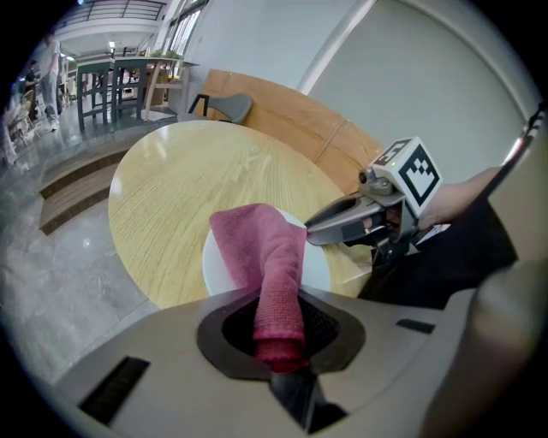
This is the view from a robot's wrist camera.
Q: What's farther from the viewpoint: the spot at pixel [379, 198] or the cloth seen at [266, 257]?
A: The spot at pixel [379, 198] is farther.
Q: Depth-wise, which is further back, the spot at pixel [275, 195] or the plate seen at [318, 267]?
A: The spot at pixel [275, 195] is deeper.
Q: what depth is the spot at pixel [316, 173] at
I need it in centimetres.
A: Its depth is about 41.9 centimeters.
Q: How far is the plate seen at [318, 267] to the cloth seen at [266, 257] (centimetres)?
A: The distance is about 9.2 centimeters.
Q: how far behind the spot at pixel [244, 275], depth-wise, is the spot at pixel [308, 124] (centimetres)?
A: Estimated 67.6 centimeters.
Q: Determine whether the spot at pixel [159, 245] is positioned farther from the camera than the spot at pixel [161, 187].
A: no
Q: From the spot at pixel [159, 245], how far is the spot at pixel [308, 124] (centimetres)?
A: Roughly 105.5 centimeters in a straight line.
